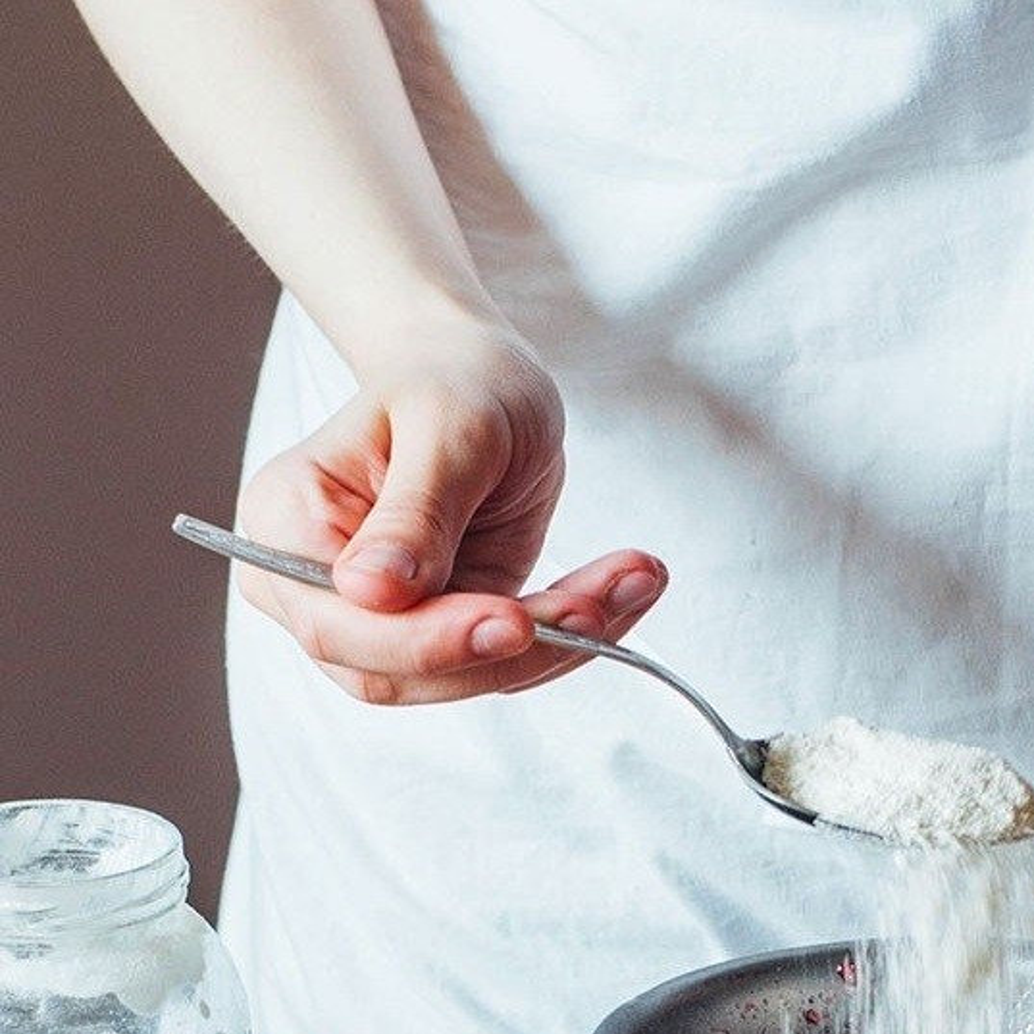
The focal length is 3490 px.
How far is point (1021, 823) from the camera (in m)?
0.784
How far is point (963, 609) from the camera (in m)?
0.893
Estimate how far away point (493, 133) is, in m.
0.899
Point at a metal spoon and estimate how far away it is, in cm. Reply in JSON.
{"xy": [543, 636], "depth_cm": 76.5}
